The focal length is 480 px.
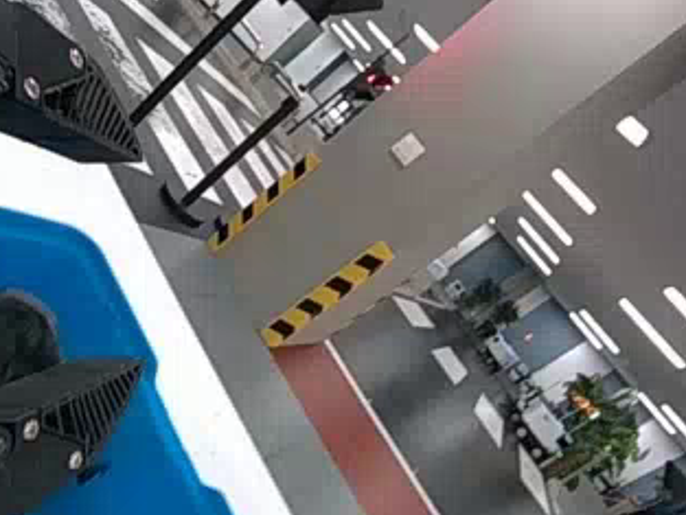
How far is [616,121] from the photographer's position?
2655 mm

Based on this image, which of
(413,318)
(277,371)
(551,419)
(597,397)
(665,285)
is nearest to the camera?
(277,371)

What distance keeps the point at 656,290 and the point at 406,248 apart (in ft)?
17.583

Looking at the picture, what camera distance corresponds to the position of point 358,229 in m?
2.369

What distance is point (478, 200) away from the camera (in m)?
2.408

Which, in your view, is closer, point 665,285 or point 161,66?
point 161,66

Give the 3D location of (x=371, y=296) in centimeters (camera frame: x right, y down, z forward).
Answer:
(16.1, 23.1, 281.6)

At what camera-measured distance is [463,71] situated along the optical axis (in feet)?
7.591

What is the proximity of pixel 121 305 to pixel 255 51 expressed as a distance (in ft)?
33.509

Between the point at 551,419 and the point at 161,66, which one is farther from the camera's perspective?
the point at 551,419

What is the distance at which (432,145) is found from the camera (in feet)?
7.570

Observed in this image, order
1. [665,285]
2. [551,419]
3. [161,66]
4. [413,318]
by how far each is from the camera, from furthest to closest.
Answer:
[551,419] > [413,318] > [665,285] > [161,66]

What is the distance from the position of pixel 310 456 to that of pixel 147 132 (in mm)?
2266

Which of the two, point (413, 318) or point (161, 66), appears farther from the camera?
point (413, 318)

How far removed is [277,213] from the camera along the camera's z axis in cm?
254.3

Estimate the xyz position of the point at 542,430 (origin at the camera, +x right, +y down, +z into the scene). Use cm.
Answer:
(333.4, 291.5, 827.7)

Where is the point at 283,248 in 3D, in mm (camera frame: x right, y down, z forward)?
(-315, -47, 2493)

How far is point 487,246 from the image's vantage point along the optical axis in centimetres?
1271.0

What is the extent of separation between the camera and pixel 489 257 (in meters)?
12.669

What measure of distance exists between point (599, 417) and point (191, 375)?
30.715 feet

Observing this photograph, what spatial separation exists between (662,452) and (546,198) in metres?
8.186

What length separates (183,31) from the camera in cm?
657.0

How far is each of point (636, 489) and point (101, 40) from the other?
552.33 inches
